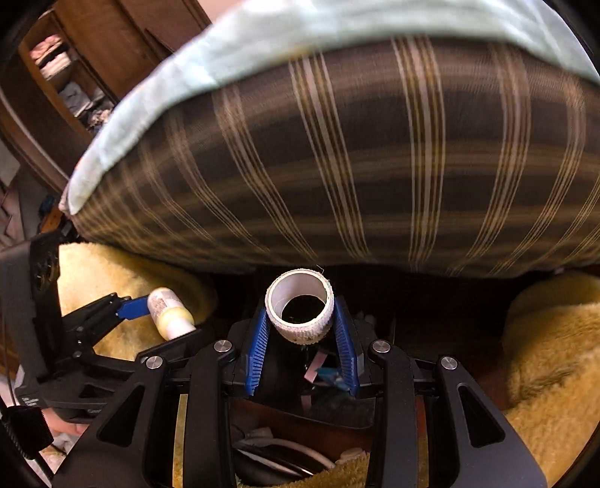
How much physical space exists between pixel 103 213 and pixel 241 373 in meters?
0.259

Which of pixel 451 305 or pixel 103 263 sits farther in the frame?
pixel 451 305

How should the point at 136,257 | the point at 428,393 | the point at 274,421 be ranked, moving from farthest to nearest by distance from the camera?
the point at 274,421, the point at 136,257, the point at 428,393

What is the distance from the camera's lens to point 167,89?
0.285ft

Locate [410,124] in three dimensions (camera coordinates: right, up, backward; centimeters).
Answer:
(4.1, 4.5, -6.9)

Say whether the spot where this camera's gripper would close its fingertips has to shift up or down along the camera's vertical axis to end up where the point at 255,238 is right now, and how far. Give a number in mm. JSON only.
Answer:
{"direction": "up", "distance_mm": 42}

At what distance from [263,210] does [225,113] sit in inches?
2.36

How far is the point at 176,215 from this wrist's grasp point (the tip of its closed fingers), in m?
0.116

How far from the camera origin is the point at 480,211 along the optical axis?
8.5 centimetres

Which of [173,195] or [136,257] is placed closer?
[173,195]

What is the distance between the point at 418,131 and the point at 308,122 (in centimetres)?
4.3

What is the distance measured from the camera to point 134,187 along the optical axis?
0.472ft

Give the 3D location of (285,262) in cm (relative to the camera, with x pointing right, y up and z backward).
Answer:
(-1.1, -1.3, -20.2)

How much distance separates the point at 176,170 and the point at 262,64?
0.083 m

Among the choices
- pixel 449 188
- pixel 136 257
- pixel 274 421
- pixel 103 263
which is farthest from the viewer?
pixel 274 421

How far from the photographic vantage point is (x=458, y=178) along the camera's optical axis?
3.04 inches

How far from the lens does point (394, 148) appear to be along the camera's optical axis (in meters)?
0.079

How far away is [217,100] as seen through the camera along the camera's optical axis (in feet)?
0.275

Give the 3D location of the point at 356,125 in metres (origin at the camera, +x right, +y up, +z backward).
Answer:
(0.021, 0.046, -0.077)

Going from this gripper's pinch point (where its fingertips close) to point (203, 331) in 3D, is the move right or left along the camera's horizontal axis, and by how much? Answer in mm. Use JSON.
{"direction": "left", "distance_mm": 63}

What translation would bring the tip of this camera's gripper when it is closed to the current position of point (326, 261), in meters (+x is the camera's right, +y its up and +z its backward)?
(0.020, 0.025, -0.051)

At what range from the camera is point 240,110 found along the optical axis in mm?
85

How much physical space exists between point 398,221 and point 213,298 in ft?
1.487

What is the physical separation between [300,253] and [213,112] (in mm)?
117

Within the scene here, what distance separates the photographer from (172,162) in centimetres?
11.6

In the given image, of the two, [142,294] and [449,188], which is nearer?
[449,188]

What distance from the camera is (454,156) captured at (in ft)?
0.232
